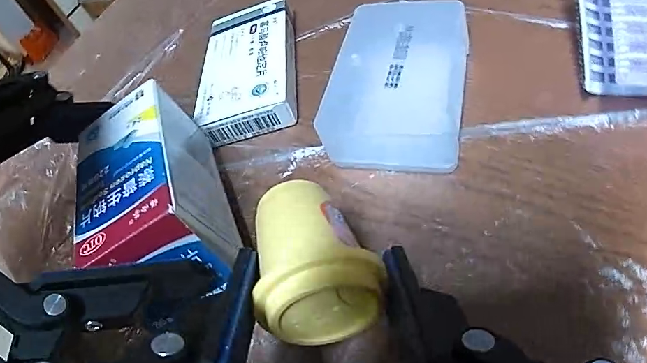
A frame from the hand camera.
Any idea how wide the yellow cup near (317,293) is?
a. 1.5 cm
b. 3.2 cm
b.
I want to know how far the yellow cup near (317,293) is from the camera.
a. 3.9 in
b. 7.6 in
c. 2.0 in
a.
